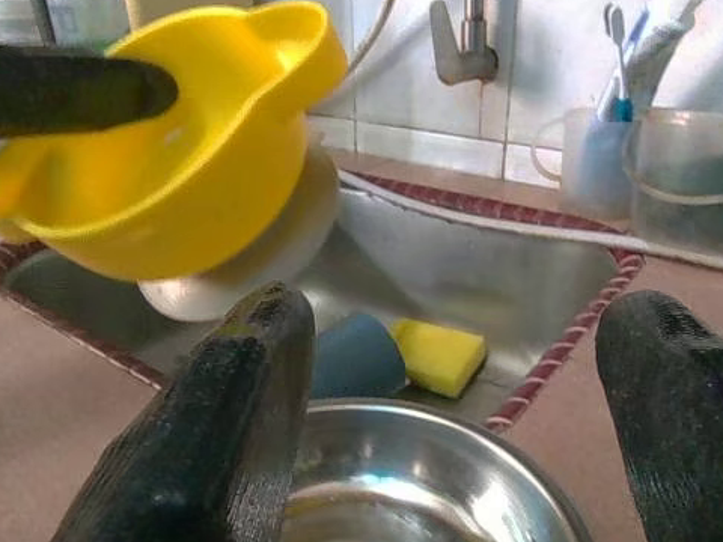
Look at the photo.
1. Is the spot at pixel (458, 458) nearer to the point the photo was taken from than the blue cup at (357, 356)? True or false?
True
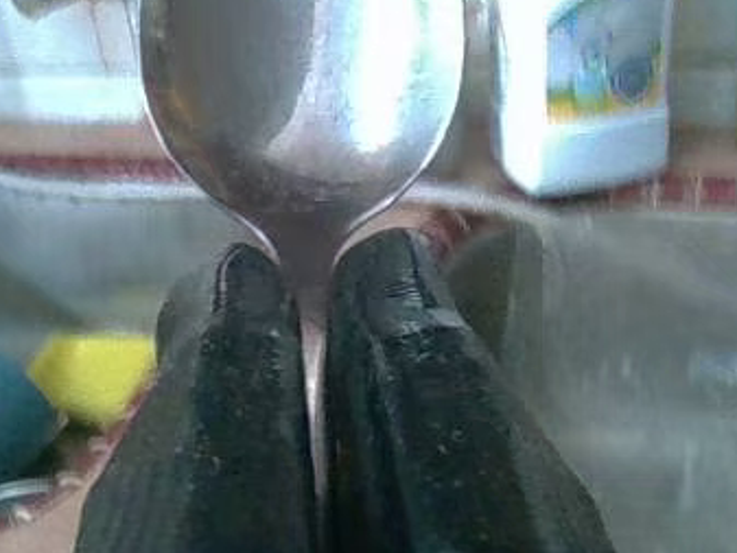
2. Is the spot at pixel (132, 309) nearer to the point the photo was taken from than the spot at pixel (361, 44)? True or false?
False
